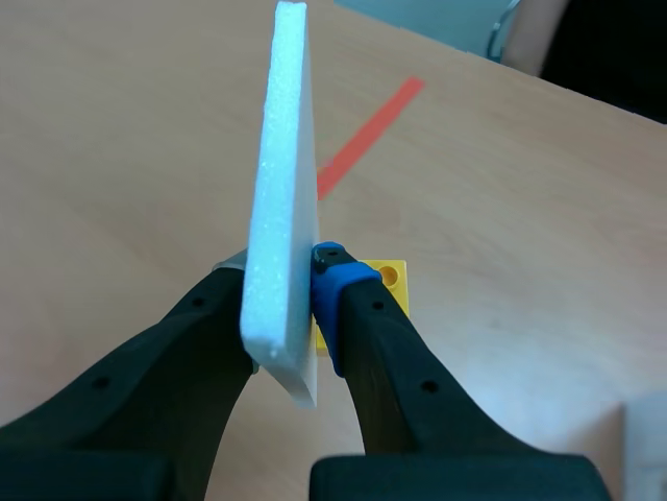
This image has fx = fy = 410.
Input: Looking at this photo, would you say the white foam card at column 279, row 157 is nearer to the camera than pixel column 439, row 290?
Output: Yes
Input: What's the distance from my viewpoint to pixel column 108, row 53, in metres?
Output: About 0.454 m
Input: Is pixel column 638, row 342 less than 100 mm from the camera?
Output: No
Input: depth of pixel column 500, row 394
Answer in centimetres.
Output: About 26.8 cm
